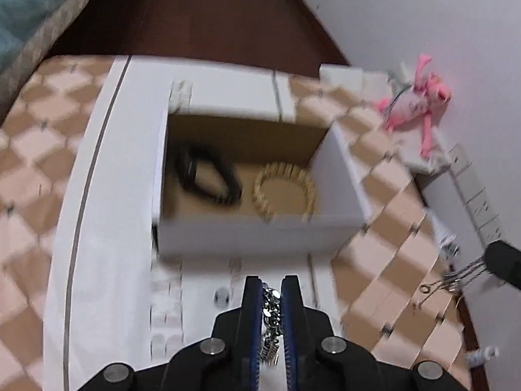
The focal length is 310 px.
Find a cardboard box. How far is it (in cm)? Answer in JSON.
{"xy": [191, 226], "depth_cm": 22.1}
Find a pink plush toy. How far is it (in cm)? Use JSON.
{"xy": [428, 95], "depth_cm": 83.3}
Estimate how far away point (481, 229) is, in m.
0.76
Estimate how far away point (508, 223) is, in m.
0.67
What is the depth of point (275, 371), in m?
0.24
